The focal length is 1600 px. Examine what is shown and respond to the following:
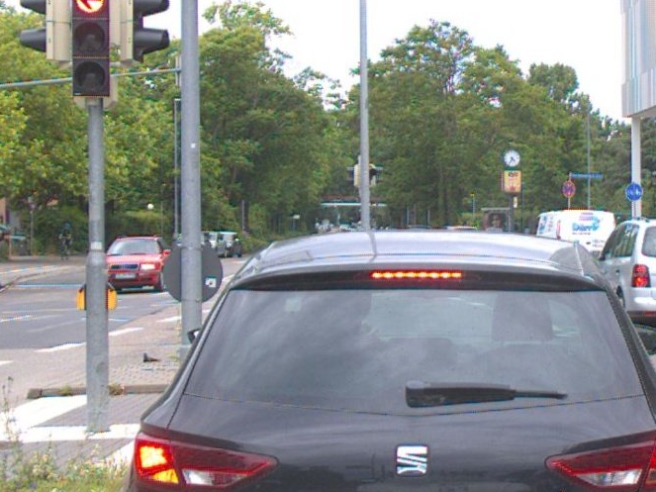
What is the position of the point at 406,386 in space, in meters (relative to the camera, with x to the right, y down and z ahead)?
(0.20, 0.34, 4.13)

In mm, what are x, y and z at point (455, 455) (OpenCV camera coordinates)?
(320, 500, 3996)

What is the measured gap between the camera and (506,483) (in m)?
4.03

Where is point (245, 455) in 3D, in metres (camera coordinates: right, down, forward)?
(-0.21, 0.52, 4.19)

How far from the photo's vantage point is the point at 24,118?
64.6m

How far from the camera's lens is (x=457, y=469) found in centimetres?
402

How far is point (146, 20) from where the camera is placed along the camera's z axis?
39.5 feet

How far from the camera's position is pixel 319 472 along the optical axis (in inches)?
160

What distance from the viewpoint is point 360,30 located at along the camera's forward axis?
42363mm

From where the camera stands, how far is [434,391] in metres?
4.08

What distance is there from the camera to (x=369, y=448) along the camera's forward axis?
13.5 ft

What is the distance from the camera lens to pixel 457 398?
4156 millimetres

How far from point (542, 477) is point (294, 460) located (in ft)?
2.07
